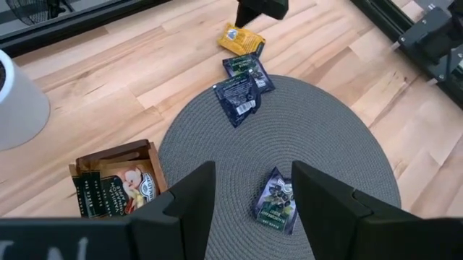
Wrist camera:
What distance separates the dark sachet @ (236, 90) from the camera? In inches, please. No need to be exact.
14 in from the camera.
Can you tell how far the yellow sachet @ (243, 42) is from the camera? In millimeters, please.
I'd say 406 mm.
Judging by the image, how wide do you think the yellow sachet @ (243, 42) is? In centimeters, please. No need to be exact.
7 cm
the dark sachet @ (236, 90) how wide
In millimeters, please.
My estimate is 60 mm.
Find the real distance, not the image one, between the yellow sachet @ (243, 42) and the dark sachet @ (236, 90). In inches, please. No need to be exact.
Estimated: 4 in.
